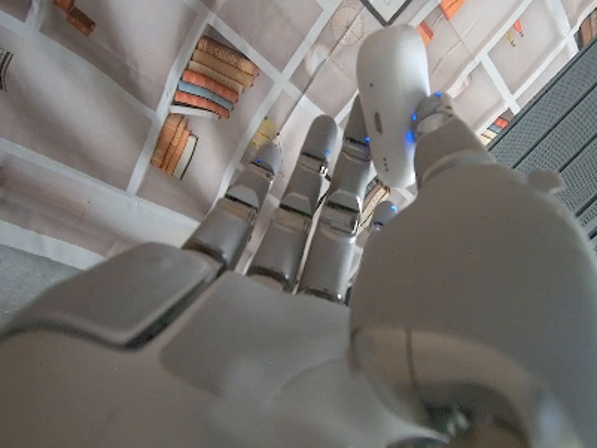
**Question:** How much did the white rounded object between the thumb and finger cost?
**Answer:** Can't tell from the photo

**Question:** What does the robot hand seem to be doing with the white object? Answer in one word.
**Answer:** Holding

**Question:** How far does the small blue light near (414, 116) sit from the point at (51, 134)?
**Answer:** 702 mm

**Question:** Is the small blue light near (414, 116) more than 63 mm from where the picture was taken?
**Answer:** yes

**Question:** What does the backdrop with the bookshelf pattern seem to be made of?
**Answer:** It looks like a creased sheet of printed fabric.

